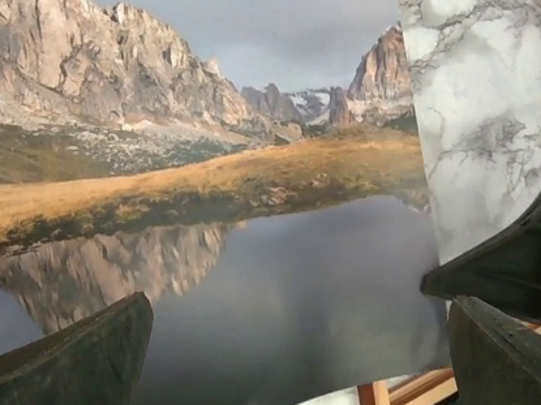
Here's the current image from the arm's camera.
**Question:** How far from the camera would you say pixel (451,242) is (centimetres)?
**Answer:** Approximately 43.4 centimetres.

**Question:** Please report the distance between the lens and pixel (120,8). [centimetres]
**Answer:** Approximately 29.4 centimetres.

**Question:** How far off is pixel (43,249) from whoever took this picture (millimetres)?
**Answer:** Approximately 269 millimetres.

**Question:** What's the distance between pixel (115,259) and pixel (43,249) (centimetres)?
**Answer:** Approximately 3.6 centimetres.

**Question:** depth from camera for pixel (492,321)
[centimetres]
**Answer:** Approximately 11.2 centimetres.

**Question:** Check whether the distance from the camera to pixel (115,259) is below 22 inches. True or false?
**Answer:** True.

